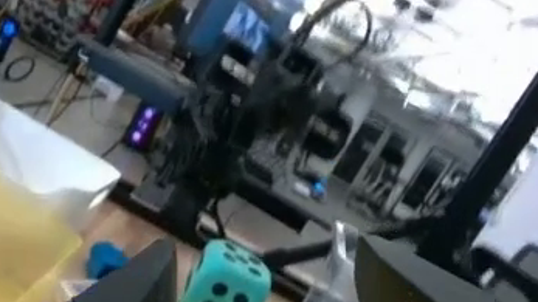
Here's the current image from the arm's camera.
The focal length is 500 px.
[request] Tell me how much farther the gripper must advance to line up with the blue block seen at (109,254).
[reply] 0.372 metres
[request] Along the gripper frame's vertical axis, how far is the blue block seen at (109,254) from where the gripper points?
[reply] down: 0.211 metres
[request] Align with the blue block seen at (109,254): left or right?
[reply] left
